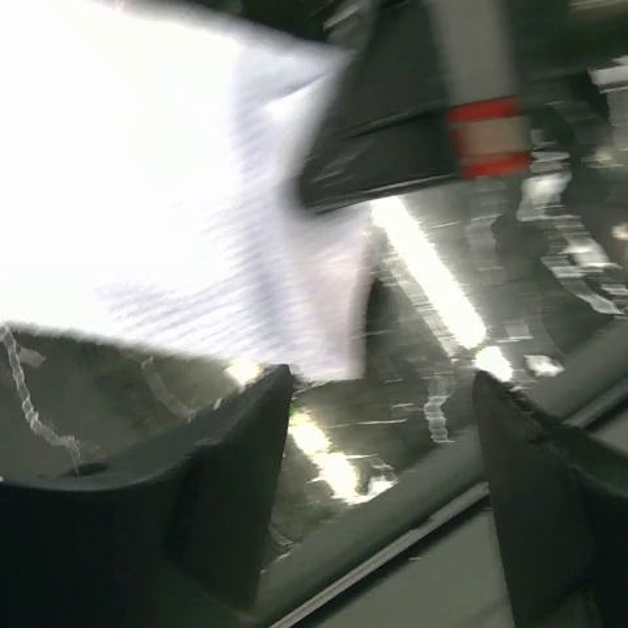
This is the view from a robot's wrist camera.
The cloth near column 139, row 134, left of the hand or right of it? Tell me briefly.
Should be left.
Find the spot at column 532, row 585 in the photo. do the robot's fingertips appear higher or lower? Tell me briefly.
The robot's fingertips are higher in the photo.
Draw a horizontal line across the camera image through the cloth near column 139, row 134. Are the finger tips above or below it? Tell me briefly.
In the camera image, the finger tips are below the cloth near column 139, row 134.
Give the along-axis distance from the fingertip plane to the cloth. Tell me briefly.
Something like 10.4 cm.
